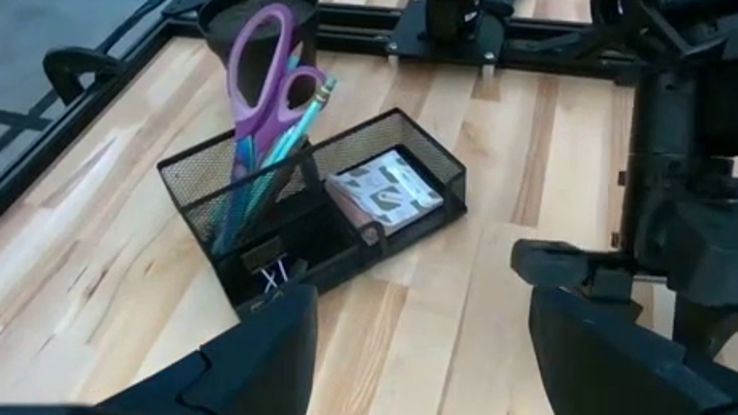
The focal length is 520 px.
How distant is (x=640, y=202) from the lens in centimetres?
31.5

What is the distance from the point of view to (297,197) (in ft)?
1.397

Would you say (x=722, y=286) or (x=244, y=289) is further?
(x=244, y=289)

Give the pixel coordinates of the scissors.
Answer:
(262, 71)

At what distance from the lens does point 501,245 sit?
42.0 centimetres

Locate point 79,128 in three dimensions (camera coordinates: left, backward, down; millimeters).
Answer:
(317, -577, -86)

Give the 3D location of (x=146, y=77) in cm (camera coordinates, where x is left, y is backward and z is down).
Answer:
(26.7, -63.4, -15.6)

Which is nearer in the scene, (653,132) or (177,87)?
(653,132)

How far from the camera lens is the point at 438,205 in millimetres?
436

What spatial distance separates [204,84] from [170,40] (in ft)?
0.404

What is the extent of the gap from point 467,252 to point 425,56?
251 mm

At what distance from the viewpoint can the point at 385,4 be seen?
0.678m

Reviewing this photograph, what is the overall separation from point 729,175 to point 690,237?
0.056 meters

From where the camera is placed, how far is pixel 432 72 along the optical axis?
1.906ft

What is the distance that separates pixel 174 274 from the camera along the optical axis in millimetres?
437

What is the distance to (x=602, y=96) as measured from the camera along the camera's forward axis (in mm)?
527

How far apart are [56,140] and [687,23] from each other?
57.4cm

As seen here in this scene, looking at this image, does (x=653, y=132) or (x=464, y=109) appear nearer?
(x=653, y=132)

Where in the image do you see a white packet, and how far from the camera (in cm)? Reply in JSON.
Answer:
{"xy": [387, 191], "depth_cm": 45.0}
